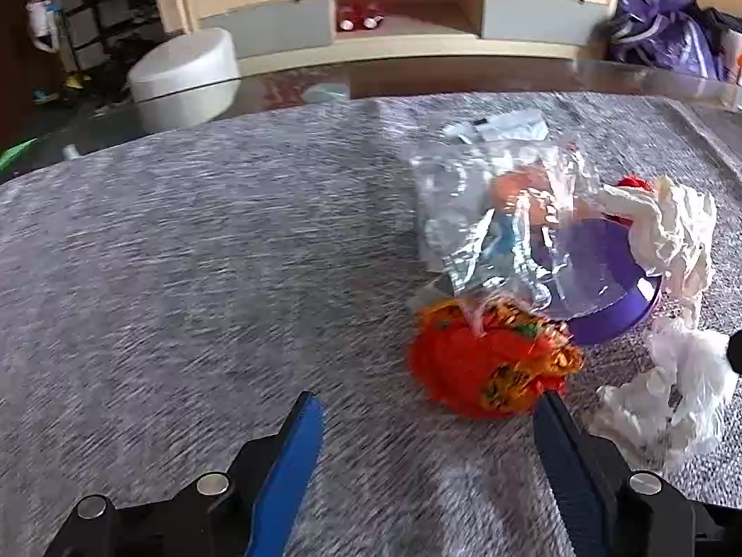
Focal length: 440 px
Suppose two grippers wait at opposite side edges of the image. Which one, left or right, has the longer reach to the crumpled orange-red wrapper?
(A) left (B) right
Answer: A
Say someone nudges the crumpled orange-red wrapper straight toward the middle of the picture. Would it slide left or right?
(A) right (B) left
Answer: B
